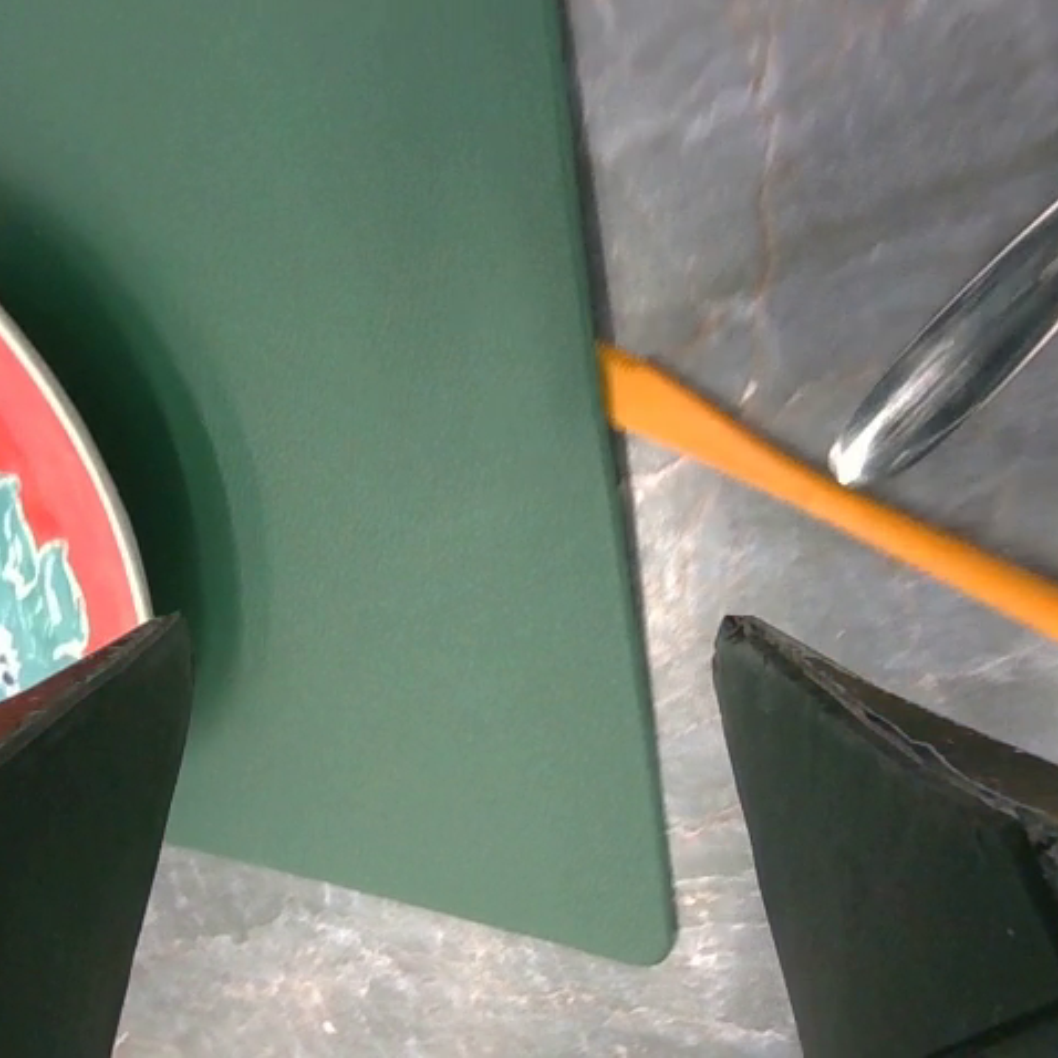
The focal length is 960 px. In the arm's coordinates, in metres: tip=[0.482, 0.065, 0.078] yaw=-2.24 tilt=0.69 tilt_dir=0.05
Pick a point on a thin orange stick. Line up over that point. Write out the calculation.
Thin orange stick: at (658, 410)
Spot straight below the gripper: (604, 506)
Error right in the image ≈ 0.011 m
Error up in the image ≈ 0.023 m
Image right, in the arm's axes = (cos(yaw), sin(yaw)) = (cos(-2.24), sin(-2.24)) = (-0.620, -0.784)
Image up, in the arm's axes = (-sin(yaw), cos(yaw)) = (0.784, -0.620)
Move = error right × image right + error up × image up = 0.011 × (-0.620, -0.784) + 0.023 × (0.784, -0.620) = (0.011, -0.023) m
Target = tip + move = (0.482, 0.065) + (0.011, -0.023) = (0.493, 0.042) m
Distance to move = √(0.011² + (-0.023)²) = 0.025 m
Lined up to begin with (within 0.02 m)? 0.025 ≥ 0.02, so no
